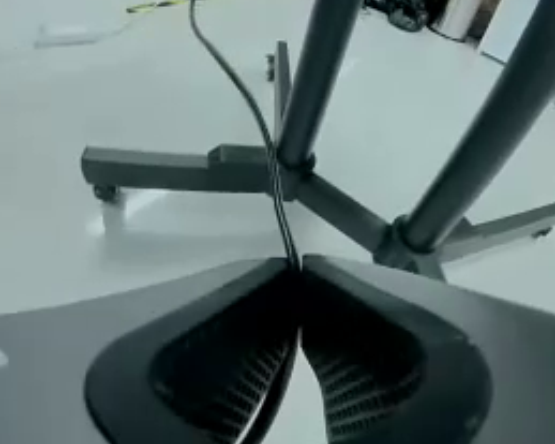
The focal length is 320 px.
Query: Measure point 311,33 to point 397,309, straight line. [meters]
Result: My estimate is 0.301 m.
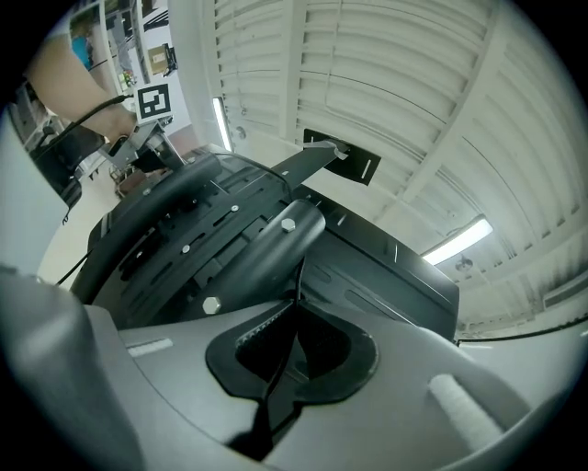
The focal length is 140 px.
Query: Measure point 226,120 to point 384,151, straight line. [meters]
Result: My estimate is 2.040 m.
